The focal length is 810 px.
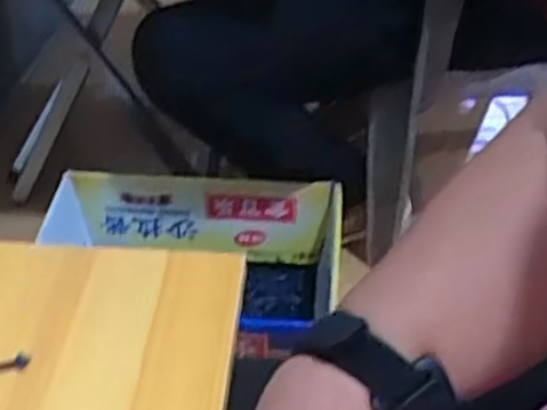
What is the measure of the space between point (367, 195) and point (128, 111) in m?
0.427

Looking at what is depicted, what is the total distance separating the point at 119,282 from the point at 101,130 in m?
0.867

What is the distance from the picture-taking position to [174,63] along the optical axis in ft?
3.099

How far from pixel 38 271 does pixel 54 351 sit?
0.061 metres

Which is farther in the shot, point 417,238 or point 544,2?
point 544,2

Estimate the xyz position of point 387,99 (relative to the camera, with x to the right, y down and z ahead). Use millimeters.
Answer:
(141, -132, 1039)

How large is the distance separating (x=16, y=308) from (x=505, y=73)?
0.734m

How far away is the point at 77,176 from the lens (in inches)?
43.22

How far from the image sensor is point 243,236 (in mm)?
1139

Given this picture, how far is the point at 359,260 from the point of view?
1152 millimetres

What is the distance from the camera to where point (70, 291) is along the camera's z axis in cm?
48.2

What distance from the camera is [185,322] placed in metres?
0.474

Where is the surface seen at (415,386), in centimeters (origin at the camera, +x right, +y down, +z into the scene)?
(5.6, 7.3, 34.0)

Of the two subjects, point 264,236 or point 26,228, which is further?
point 26,228

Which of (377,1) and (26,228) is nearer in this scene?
(377,1)

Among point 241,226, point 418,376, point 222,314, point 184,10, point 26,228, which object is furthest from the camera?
point 26,228

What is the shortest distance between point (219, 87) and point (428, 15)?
0.261 meters

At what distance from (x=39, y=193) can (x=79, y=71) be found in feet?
0.934

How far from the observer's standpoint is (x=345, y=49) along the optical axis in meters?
1.012

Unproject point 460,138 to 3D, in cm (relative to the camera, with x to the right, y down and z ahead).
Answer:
(32.0, -11.6, 145.4)

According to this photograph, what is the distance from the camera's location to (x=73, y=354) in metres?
0.454

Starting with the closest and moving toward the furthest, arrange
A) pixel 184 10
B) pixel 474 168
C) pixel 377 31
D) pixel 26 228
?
pixel 474 168 → pixel 184 10 → pixel 377 31 → pixel 26 228

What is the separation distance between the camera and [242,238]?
3.747 ft
